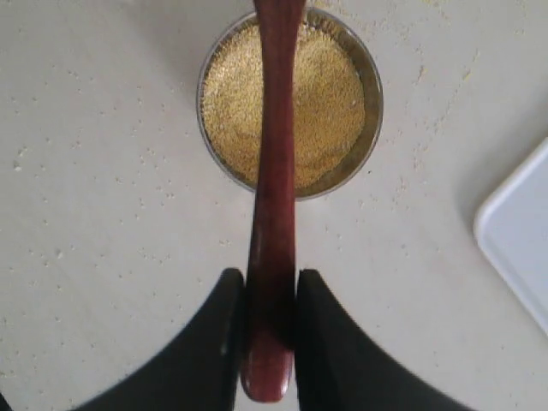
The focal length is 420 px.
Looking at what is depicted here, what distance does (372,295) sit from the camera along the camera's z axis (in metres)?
0.39

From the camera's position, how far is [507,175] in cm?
41.4

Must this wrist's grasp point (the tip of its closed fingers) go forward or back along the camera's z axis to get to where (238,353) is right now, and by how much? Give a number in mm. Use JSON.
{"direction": "back", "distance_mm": 25}

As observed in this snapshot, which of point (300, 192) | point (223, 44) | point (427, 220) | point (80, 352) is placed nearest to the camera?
point (223, 44)

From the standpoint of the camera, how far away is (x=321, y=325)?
86 millimetres

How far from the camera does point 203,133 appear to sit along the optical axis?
11.50 inches

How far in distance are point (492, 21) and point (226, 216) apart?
0.31m

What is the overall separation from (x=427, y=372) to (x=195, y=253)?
250mm

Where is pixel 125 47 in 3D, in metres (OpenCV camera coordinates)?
(-0.117, -0.112, 0.339)

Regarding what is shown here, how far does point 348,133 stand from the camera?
33.5 cm

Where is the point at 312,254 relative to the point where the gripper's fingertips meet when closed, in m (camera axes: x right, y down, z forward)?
(0.036, 0.028, 0.258)

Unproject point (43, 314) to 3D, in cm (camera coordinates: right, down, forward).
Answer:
(-18.1, 10.0, 33.7)

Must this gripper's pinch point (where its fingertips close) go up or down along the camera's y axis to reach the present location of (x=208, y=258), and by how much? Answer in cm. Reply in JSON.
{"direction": "down", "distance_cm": 2.8}

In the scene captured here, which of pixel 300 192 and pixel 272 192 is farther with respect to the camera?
pixel 300 192

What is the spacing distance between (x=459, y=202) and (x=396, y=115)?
10.5 centimetres

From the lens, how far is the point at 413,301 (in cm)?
40.1

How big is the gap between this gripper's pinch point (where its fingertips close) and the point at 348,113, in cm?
24.1

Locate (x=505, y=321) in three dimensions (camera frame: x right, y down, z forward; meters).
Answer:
(0.231, 0.132, 0.422)

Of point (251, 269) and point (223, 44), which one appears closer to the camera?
point (251, 269)

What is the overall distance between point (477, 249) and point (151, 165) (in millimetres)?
314

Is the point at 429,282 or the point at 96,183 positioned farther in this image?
the point at 429,282

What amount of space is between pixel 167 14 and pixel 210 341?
1.055 feet

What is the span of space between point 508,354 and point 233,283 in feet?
1.40

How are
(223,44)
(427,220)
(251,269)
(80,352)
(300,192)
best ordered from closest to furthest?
1. (251,269)
2. (223,44)
3. (300,192)
4. (80,352)
5. (427,220)

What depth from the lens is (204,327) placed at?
85 millimetres

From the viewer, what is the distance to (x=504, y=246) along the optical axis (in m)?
0.41

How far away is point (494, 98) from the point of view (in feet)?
1.34
